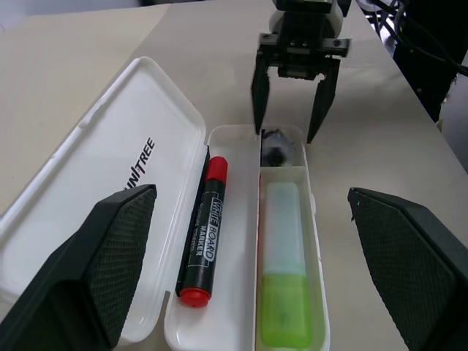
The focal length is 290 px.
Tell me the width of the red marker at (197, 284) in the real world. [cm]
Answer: about 1.6 centimeters
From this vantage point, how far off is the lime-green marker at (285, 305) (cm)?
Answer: about 15.8 centimeters
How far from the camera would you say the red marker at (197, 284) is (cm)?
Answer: about 15.9 centimeters
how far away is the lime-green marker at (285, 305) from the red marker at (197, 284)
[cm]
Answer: about 5.0 centimeters
